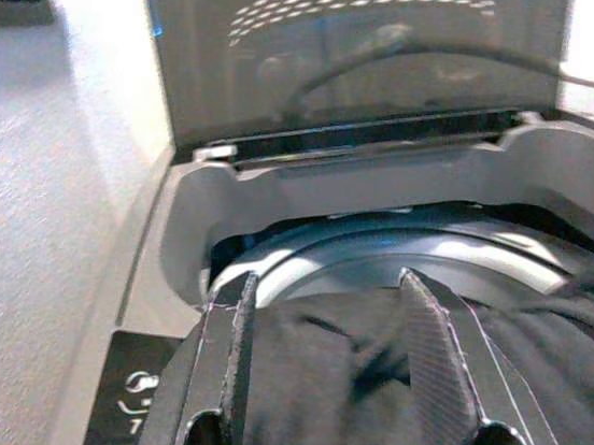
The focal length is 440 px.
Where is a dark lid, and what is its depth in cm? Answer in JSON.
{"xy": [271, 53], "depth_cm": 43.8}
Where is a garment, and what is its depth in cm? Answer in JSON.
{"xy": [338, 343], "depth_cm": 16.8}
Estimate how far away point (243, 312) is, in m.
0.087
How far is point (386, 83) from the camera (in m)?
0.460
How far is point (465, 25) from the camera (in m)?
0.438
